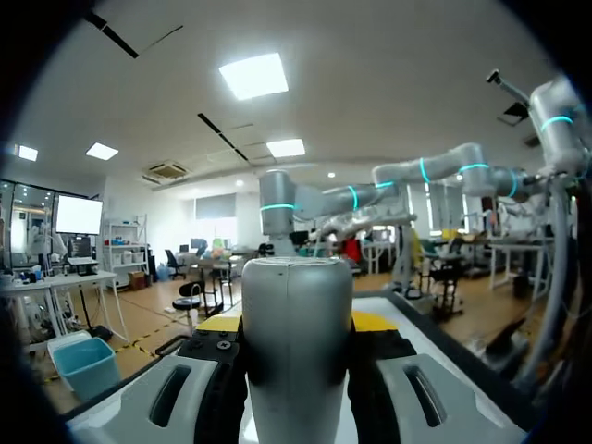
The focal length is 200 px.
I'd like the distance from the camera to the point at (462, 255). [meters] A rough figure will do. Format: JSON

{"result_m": 1.6}

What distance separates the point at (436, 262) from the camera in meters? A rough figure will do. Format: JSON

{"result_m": 2.4}

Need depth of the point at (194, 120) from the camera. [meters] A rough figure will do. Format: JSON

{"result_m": 2.1}

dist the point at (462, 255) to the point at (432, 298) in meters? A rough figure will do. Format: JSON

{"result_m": 0.6}

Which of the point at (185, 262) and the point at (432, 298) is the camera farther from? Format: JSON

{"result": "point at (185, 262)"}

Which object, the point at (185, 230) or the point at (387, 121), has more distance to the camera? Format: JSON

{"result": "point at (185, 230)"}

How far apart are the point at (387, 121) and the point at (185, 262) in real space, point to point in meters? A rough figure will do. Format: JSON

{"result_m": 5.7}

